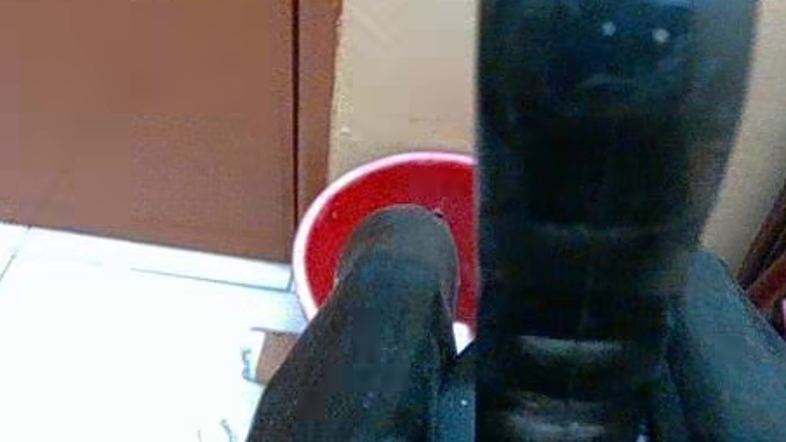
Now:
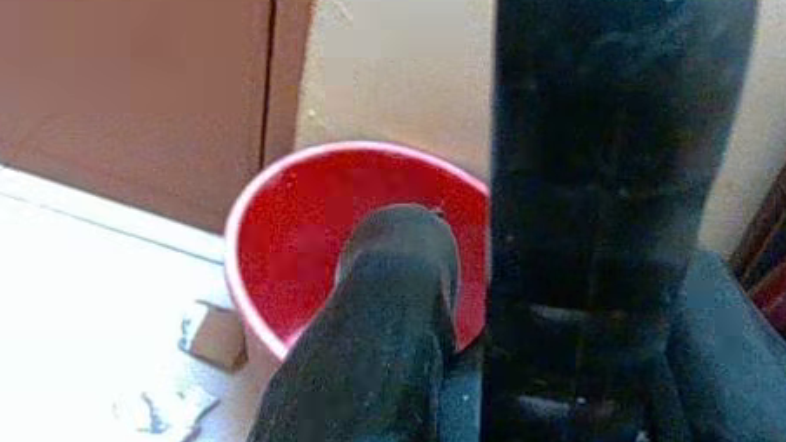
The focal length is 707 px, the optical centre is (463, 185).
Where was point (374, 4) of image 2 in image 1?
[401, 14]
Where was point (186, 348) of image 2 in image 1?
[252, 377]
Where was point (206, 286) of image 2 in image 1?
[256, 311]
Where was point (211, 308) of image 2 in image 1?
[268, 334]
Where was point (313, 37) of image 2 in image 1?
[341, 54]
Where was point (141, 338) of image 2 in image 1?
[205, 374]
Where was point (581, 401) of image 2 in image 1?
on the gripper
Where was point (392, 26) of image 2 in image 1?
[421, 33]
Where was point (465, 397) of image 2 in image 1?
on the gripper
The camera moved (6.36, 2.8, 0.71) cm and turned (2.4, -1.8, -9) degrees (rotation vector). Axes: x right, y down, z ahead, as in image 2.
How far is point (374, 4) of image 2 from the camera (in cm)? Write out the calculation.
Same point in image 1: (401, 14)
Lens distortion: small
Without the rotation = (401, 14) rotated by (-2.4, 1.8, 9) degrees = (449, 39)
Parallax in x = 449 - 374 = 75 px
Pixels from centre = 449 - 463 = -14 px
Depth = (focal length * move right - pixels from centre * move ahead) / parallax = (707 * 6.36 - (-14) * 0.71) / 75 = (4496.52 - (-9.94)) / 75 = 4506.46 / 75 = 60.1 cm
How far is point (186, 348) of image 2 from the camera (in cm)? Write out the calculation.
Same point in image 1: (252, 377)
Lens distortion: small
Without the rotation = (252, 377) rotated by (-2.4, 1.8, 9) degrees = (244, 373)
Parallax in x = 244 - 186 = 58 px
Pixels from centre = 244 - 463 = -219 px
Depth = (focal length * move right - pixels from centre * move ahead) / parallax = (707 * 6.36 - (-219) * 0.71) / 58 = (4496.52 - (-155.49)) / 58 = 4652.01 / 58 = 80.2 cm
